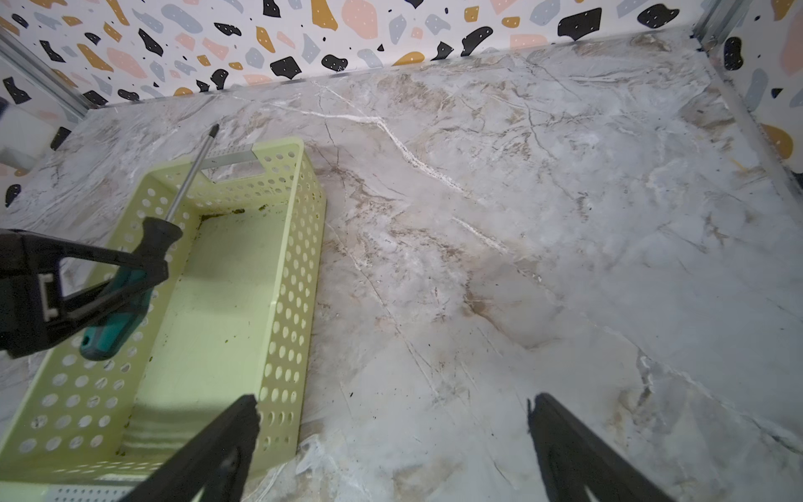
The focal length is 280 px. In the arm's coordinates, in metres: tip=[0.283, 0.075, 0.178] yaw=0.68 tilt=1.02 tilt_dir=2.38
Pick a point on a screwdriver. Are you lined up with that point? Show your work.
Screwdriver: pixel (107, 335)
Spot straight below the gripper: (435, 420)
Gap right in the picture ≈ -0.243 m
Gap up in the picture ≈ 0.055 m
Picture right, in the arm's axes = (cos(yaw), sin(yaw)) = (cos(0.68), sin(0.68)) = (0.778, 0.629)
Picture up, in the arm's axes = (-sin(yaw), cos(yaw)) = (-0.629, 0.778)
Move = gap right × picture right + gap up × picture up = -0.243 × (0.778, 0.629) + 0.055 × (-0.629, 0.778) = (-0.224, -0.110) m
New position = tip + move = (0.283, 0.075) + (-0.224, -0.110) = (0.059, -0.035) m
Distance to move = √((-0.224)² + (-0.110)²) = 0.250 m
Lined up (within 0.02 m)? 0.250 ≥ 0.02, so no
